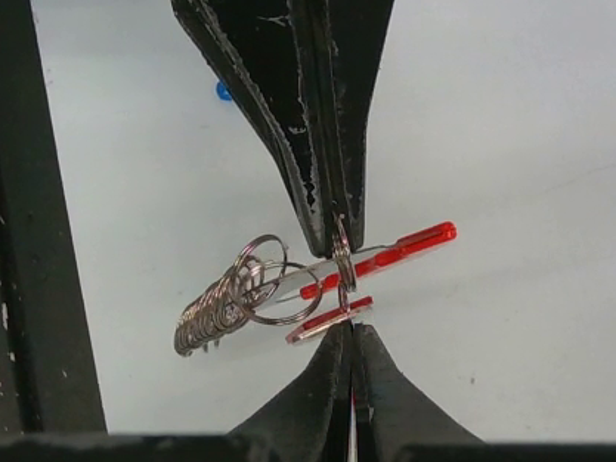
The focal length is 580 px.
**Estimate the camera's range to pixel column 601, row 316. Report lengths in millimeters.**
452 mm

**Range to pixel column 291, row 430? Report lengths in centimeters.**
8.0 cm

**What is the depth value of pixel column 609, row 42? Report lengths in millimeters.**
543 mm

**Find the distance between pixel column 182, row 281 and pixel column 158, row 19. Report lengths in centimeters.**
19.1 cm

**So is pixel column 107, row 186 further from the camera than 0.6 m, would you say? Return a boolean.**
False

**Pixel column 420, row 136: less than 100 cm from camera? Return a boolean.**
True

